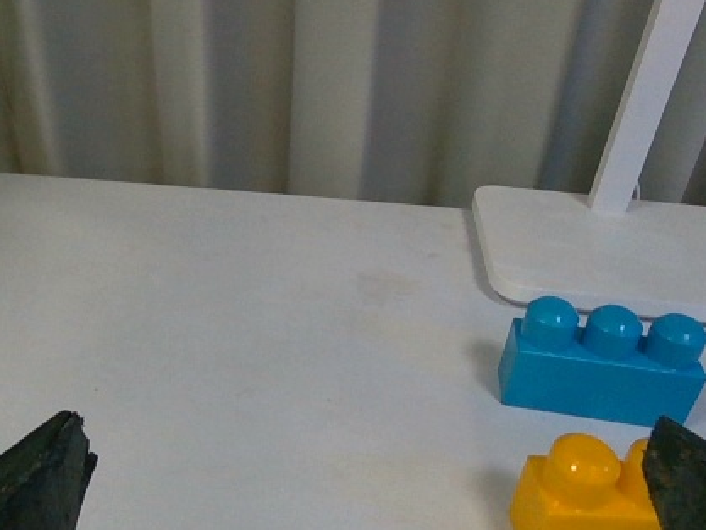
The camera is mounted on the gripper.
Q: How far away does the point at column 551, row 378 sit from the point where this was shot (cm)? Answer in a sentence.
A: Along the camera's viewing axis, the point at column 551, row 378 is 35.9 cm out.
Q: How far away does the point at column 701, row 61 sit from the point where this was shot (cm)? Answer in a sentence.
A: Along the camera's viewing axis, the point at column 701, row 61 is 57.8 cm out.
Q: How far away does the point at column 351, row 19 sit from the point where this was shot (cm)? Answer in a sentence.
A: Along the camera's viewing axis, the point at column 351, row 19 is 56.6 cm out.
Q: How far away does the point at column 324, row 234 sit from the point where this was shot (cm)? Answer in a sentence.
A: Along the camera's viewing axis, the point at column 324, row 234 is 53.5 cm out.
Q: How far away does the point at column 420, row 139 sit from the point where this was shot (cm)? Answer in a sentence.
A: Along the camera's viewing axis, the point at column 420, row 139 is 65.1 cm out.
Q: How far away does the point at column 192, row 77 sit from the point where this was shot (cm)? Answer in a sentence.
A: Along the camera's viewing axis, the point at column 192, row 77 is 58.5 cm out.
